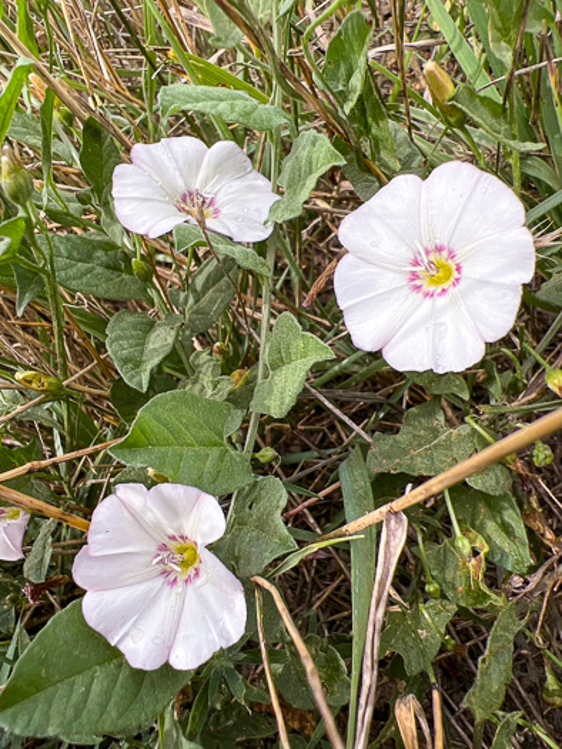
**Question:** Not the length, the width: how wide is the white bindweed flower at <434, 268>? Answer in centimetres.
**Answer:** 2.8 cm.

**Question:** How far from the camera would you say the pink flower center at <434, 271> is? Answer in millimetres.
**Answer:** 165 mm.

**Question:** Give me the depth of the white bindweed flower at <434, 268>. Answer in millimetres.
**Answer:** 165 mm.

